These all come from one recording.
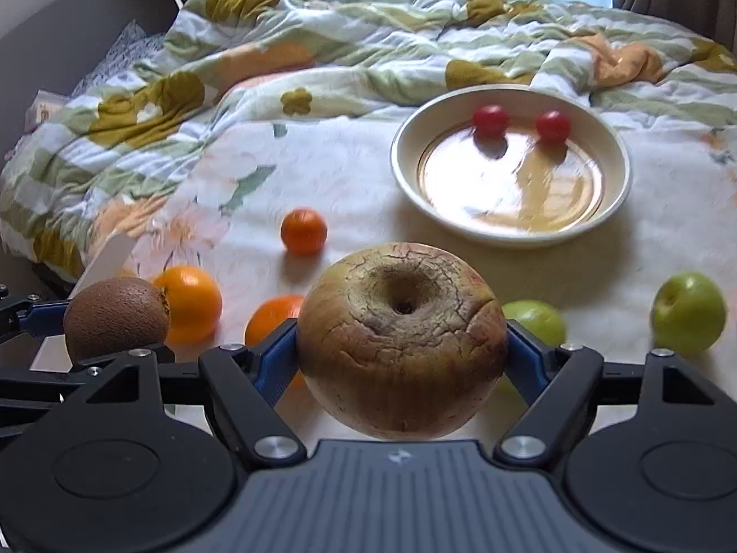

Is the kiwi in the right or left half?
left

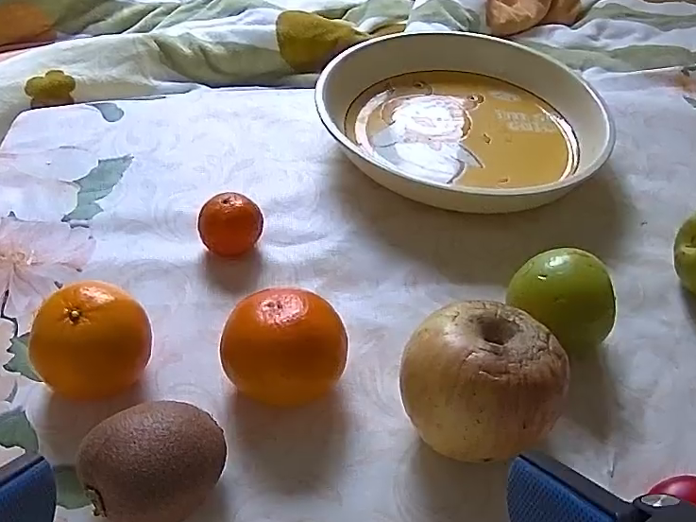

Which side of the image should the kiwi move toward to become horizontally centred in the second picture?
right

